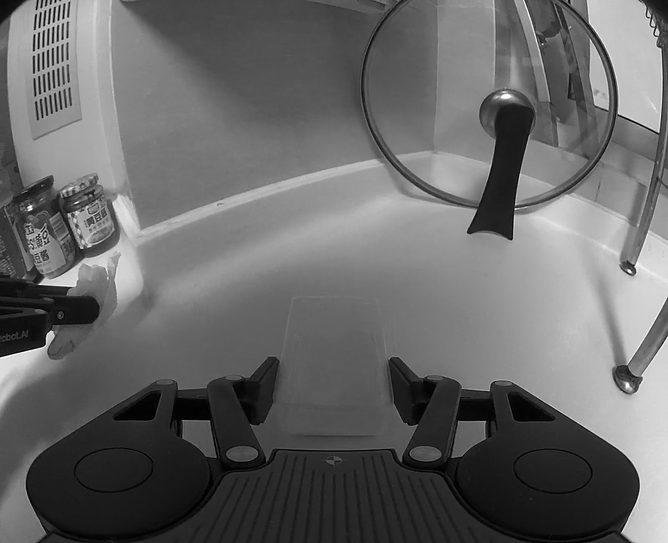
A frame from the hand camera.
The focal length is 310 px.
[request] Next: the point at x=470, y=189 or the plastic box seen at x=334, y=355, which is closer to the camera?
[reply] the plastic box seen at x=334, y=355
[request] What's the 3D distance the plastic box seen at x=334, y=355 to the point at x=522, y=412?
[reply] approx. 87 mm
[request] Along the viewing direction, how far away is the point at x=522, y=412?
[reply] approx. 71 mm
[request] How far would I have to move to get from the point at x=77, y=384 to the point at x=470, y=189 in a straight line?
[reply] approx. 533 mm
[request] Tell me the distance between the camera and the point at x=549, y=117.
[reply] approx. 327 mm
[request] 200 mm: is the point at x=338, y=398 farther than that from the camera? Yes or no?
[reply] no
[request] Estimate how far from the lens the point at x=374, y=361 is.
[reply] approx. 138 mm
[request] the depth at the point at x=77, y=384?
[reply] approx. 167 mm
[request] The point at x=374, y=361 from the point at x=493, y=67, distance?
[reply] approx. 478 mm
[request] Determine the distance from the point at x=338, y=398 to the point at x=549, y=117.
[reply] approx. 486 mm
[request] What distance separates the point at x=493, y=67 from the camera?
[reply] approx. 338 mm
